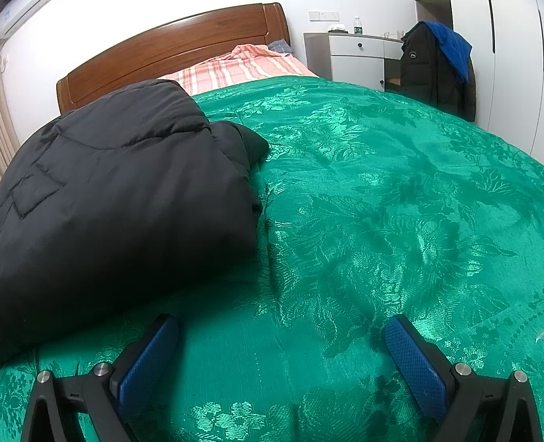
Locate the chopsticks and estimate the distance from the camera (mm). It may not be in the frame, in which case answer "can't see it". can't see it
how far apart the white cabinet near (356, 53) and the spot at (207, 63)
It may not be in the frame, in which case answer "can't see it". In the real scene, the white cabinet near (356, 53) and the spot at (207, 63) are separated by 988mm, point to point.
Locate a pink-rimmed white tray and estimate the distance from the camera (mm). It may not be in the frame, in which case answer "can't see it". can't see it
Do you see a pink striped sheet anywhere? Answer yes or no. yes
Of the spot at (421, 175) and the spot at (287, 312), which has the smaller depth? In the depth comparison of the spot at (421, 175) and the spot at (287, 312), the closer one is the spot at (287, 312).
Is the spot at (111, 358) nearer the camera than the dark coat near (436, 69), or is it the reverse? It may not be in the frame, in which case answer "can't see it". Between the spot at (111, 358) and the dark coat near (436, 69), the one that comes first in depth is the spot at (111, 358).
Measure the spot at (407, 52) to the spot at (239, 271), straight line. In the real scene, the spot at (407, 52) and the spot at (239, 271) are separated by 1686mm, point to point.
